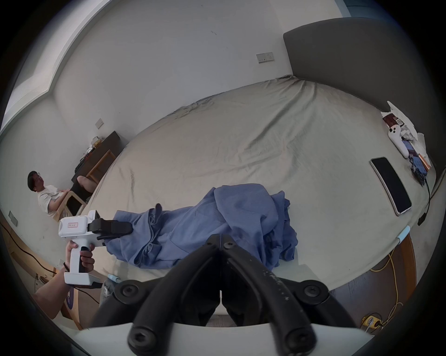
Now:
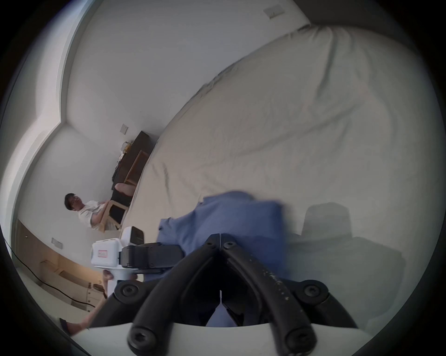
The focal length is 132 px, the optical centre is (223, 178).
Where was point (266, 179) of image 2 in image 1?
[200, 192]
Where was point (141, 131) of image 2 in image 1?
[114, 131]
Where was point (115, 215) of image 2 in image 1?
[71, 207]
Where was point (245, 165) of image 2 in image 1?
[191, 183]
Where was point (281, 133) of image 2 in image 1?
[217, 167]
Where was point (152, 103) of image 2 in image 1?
[132, 108]
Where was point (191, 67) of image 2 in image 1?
[177, 87]
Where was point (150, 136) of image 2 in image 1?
[121, 139]
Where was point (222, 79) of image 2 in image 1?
[198, 108]
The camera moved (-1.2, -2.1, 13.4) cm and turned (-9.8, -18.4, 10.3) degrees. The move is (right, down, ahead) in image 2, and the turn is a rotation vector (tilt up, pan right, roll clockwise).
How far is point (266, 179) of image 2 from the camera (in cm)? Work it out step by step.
Match in image 1: (200, 192)
Lens distortion: small
Corrected for the turn = (200, 192) rotated by (9.8, 18.4, -10.3) degrees = (243, 169)
Shift in x = 243 - 266 = -23 px
Pixels from centre = 243 - 223 = 20 px
Depth = (focal length * move right - pixels from centre * move ahead) / shift = (132 * (-1.2) - 20 * 13.4) / (-23) = (-158.4 - 268) / (-23) = -426.4 / (-23) = 18.5 cm
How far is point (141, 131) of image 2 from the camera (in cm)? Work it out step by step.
Match in image 1: (114, 131)
Lens distortion: too large to triangulate
Depth by eye: about 149.6 cm
